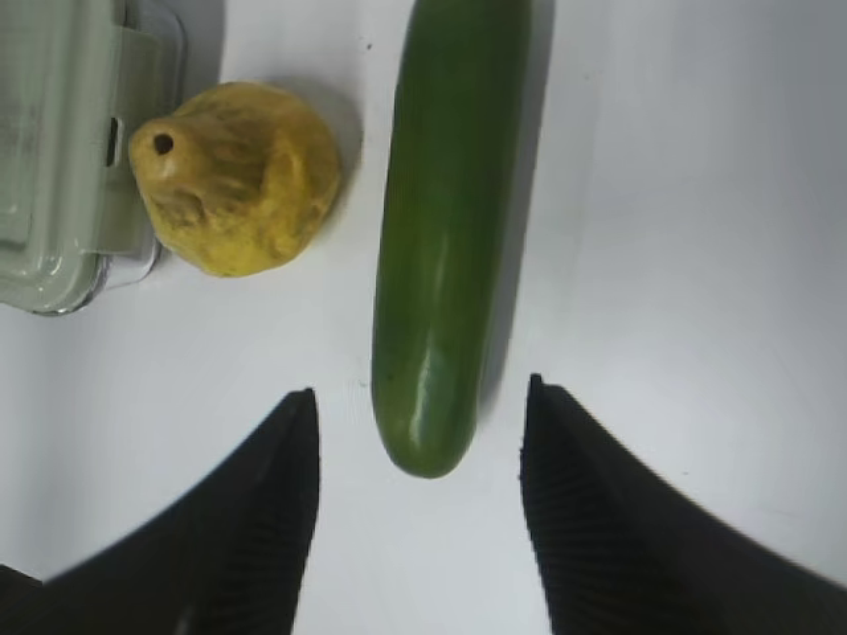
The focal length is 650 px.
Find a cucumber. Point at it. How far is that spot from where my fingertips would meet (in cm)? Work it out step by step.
Where the fingertips would meet: at (420, 429), depth ≈ 12.1 cm
Cucumber: at (444, 225), depth ≈ 20.3 cm
Ahead = object depth - fingertip depth = 20.3 - 12.1 = 8.2 cm
Right of the fingertips ≈ 0.7 cm
Down from the fingertips ≈ -4.7 cm
Total distance = √(ahead² + right² + down²) = √(8.2² + 0.7² + (-4.7)²) = 9.5 cm
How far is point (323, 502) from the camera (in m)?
0.28
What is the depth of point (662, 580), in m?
0.06
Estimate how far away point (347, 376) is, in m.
0.27
